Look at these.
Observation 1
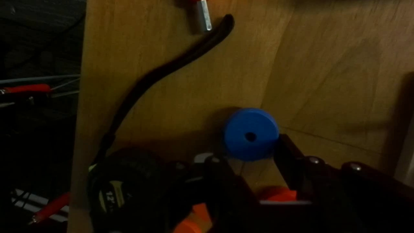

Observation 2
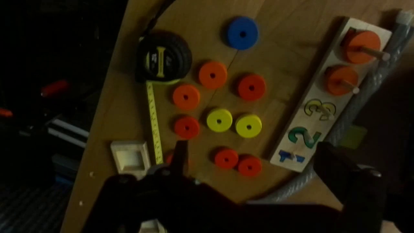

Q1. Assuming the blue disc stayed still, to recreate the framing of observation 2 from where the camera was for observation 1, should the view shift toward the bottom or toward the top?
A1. toward the bottom

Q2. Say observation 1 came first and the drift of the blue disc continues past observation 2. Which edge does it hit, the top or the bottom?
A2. the top

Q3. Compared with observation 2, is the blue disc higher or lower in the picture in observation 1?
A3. lower

